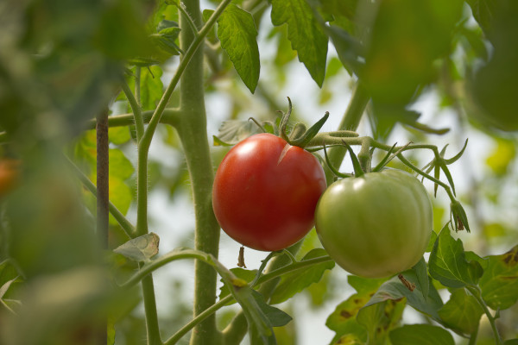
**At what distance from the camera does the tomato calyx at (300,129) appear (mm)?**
554 mm.

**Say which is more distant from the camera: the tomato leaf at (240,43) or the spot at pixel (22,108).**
The tomato leaf at (240,43).

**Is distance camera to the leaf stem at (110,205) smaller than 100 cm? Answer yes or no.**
Yes.

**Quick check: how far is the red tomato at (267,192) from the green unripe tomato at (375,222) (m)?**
0.079 m.

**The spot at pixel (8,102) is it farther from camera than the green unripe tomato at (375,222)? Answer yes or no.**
No.

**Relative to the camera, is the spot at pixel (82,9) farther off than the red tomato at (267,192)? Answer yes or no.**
No.

